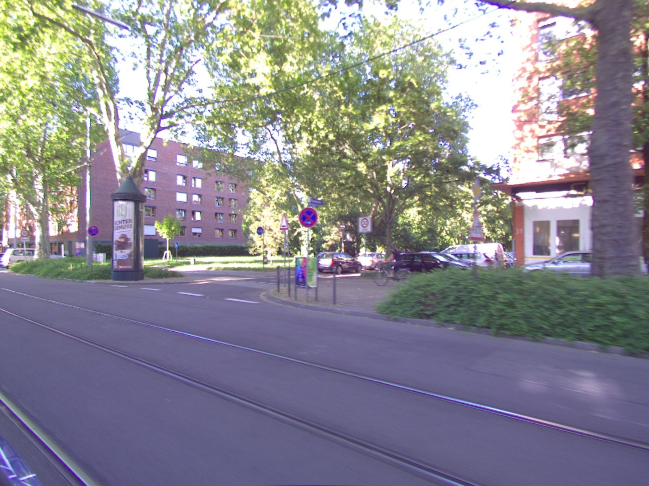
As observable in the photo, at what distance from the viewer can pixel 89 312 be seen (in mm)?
10202

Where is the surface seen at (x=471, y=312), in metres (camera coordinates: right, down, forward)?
(2.93, 1.34, 8.15)

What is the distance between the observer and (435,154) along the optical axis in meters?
17.8

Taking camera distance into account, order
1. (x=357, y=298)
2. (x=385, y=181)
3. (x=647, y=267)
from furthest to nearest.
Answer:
1. (x=385, y=181)
2. (x=357, y=298)
3. (x=647, y=267)

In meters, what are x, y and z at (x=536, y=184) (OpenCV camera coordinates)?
(10.18, -2.75, 19.76)

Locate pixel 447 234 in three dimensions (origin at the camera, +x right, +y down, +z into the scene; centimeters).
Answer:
(2287, -156, 7606)

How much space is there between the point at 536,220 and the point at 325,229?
149ft

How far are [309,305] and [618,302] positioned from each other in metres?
6.67

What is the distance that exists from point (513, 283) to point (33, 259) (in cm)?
3962

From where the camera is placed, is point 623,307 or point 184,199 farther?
point 184,199

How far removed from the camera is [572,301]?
7267mm

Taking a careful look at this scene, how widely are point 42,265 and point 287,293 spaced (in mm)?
24182

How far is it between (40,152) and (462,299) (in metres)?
39.2

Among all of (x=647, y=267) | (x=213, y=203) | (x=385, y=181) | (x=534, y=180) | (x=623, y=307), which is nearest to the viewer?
(x=623, y=307)

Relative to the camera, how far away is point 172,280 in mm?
21631

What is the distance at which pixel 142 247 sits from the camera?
21.1 meters

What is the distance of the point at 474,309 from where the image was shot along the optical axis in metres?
8.15

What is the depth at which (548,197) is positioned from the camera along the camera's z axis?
64.5 ft

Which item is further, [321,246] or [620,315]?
[321,246]

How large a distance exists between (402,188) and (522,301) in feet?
43.8

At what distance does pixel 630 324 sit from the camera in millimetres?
6503

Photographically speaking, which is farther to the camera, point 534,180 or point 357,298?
point 534,180

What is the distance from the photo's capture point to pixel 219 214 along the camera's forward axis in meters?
78.1
